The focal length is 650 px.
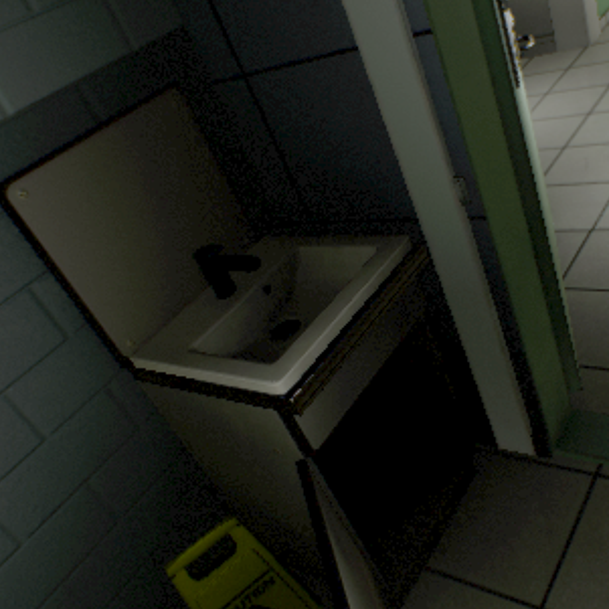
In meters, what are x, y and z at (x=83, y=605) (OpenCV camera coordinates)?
(-0.58, 0.82, 1.80)

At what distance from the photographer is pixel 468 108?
5.25 feet

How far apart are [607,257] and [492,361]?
131 cm

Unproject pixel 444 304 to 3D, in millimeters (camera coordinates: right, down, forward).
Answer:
(451, 3, 2008)

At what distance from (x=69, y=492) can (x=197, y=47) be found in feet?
4.24

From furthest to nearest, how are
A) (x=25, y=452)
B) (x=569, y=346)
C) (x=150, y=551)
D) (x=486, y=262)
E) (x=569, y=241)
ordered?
(x=569, y=241)
(x=569, y=346)
(x=150, y=551)
(x=486, y=262)
(x=25, y=452)

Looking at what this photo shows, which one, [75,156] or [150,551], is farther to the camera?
[150,551]

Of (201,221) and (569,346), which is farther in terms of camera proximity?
(569,346)

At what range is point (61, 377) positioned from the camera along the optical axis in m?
1.73

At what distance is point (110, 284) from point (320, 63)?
80cm

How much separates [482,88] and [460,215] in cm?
33

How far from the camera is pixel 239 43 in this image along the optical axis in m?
1.86

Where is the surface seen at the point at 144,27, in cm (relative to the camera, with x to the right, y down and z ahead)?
(-42, -74, 186)

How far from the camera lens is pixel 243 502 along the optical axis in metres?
2.03

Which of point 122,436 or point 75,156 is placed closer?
point 75,156

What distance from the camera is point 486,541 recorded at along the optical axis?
198 centimetres

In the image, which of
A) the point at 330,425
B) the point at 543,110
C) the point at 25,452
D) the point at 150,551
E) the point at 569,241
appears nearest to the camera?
the point at 330,425

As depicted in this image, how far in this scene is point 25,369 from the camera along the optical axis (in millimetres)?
1670

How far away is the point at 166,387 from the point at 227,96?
89 cm

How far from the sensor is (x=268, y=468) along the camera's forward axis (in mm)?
1728

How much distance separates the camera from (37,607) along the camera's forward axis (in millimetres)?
1712

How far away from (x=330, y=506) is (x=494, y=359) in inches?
29.4

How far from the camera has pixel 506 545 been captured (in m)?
1.94
